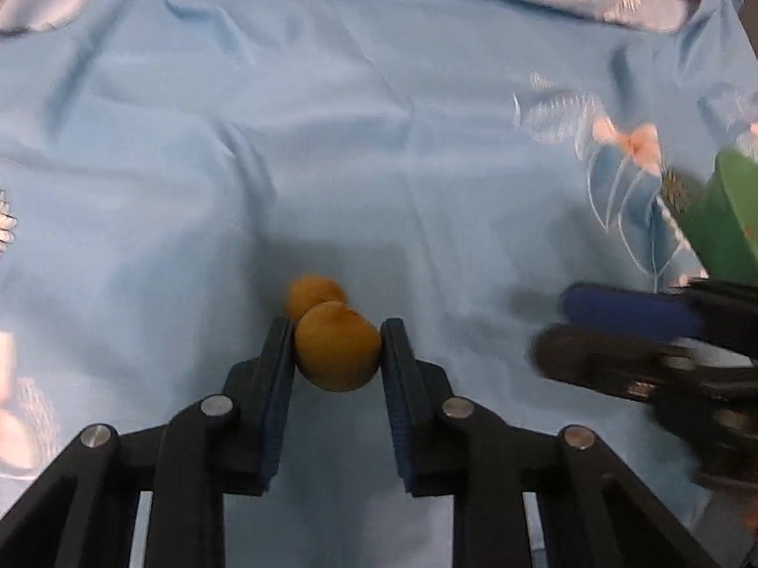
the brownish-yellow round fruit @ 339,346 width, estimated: 2.6 centimeters
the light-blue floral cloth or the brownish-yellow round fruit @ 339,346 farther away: the light-blue floral cloth
